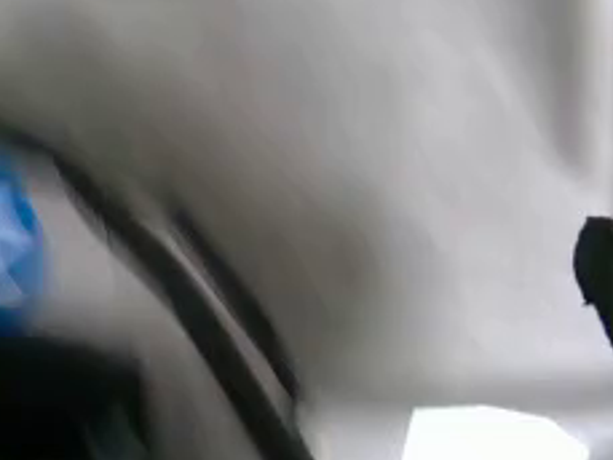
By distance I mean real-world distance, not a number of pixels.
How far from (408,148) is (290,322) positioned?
176mm

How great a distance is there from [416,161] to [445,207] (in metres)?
0.045

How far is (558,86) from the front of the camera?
2.434 feet

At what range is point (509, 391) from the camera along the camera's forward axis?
2.474 feet

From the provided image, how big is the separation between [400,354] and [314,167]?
174mm

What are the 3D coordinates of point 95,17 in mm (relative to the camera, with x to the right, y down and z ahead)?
(-183, -184, 749)

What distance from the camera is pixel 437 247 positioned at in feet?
2.508

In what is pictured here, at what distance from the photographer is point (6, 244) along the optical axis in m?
0.519

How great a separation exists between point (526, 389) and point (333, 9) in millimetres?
352

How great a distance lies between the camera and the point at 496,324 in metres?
0.759

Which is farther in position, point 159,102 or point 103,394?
point 159,102

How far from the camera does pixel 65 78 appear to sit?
754 millimetres

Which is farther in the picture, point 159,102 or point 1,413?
point 159,102

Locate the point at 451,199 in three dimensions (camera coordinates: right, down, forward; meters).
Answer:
(0.118, -0.025, 0.759)

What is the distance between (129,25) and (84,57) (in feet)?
0.159

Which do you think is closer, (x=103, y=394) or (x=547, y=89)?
(x=103, y=394)

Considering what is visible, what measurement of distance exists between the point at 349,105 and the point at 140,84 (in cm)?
17.8

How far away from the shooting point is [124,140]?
2.481ft

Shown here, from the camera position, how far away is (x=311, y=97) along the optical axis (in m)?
0.748

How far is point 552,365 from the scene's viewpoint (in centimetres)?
75.2

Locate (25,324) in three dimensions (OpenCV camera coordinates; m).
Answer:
(-0.174, 0.058, 0.527)
